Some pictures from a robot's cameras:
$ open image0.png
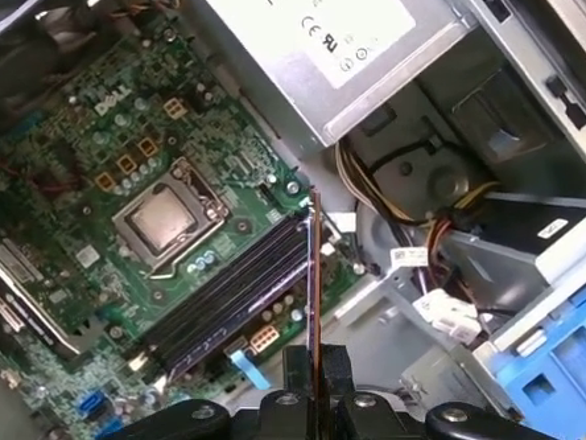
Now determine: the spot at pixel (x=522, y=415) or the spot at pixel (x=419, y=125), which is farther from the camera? spot at pixel (x=419, y=125)
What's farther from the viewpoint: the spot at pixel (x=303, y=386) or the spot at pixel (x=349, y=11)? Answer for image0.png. spot at pixel (x=349, y=11)
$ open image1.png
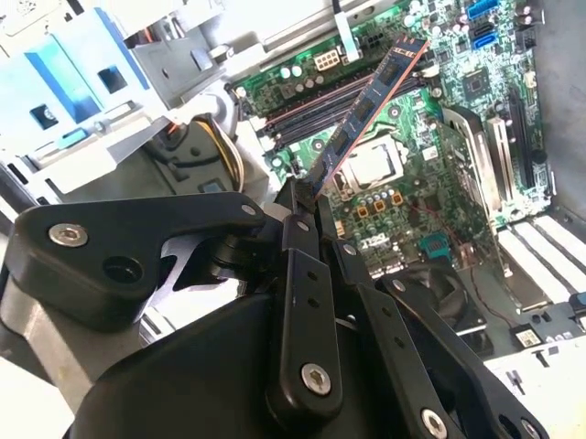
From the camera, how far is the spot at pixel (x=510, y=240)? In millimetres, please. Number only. 367
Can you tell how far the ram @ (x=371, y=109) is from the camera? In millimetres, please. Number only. 144
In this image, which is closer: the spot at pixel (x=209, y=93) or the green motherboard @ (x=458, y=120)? green motherboard @ (x=458, y=120)
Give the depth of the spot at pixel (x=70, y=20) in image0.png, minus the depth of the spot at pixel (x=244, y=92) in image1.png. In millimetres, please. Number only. -82
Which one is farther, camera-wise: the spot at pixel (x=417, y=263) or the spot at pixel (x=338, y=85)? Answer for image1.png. spot at pixel (x=417, y=263)
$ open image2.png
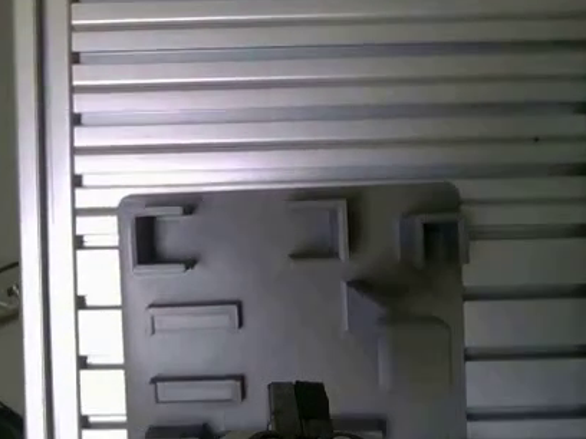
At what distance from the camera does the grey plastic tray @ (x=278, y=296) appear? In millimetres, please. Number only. 358
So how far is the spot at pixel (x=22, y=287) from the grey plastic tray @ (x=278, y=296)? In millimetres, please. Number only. 167
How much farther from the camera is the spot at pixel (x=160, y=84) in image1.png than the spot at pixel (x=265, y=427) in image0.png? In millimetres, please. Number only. 86
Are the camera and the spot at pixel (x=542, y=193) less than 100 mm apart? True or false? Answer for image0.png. False
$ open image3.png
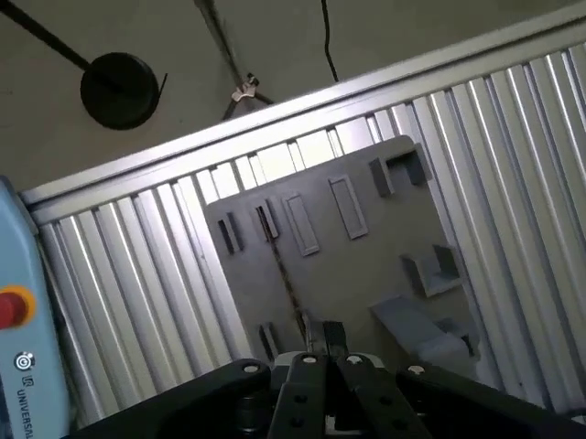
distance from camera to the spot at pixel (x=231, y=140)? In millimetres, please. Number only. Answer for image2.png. 364
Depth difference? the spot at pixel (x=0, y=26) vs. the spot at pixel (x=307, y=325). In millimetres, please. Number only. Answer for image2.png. 756
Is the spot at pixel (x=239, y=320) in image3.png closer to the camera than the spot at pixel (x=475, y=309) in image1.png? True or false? False
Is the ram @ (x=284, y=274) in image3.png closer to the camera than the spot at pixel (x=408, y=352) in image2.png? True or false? False
